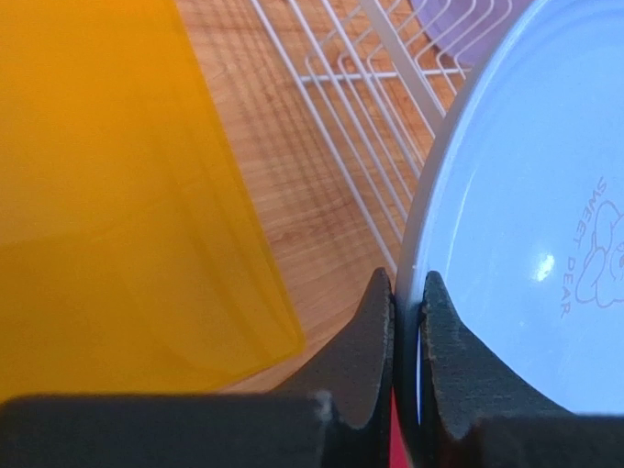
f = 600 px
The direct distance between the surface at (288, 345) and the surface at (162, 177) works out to 10.8 centimeters.
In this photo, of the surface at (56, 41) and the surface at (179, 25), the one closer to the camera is the surface at (56, 41).
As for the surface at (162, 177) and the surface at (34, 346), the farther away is the surface at (162, 177).
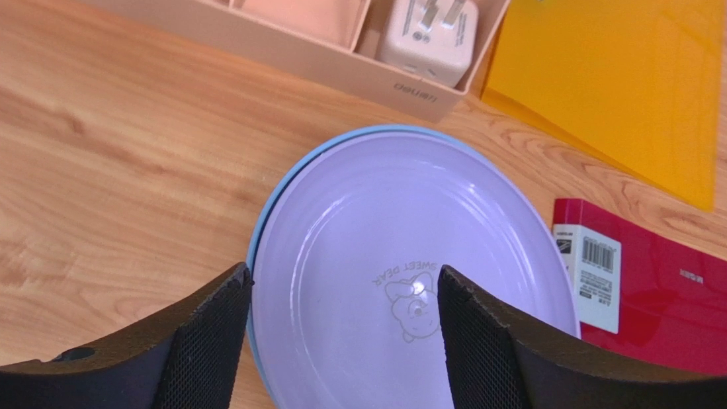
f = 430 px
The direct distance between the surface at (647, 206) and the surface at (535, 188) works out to 11.0 centimeters.
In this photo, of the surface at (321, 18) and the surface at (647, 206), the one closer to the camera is the surface at (321, 18).
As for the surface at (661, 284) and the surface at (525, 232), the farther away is the surface at (661, 284).
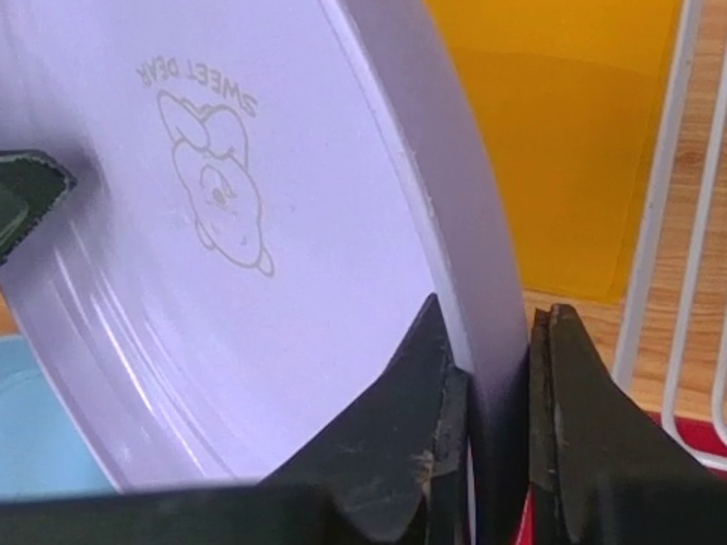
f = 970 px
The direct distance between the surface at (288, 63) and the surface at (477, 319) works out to 6.4 centimeters.
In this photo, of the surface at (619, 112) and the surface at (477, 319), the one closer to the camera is the surface at (477, 319).
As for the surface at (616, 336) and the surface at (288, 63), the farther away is the surface at (616, 336).
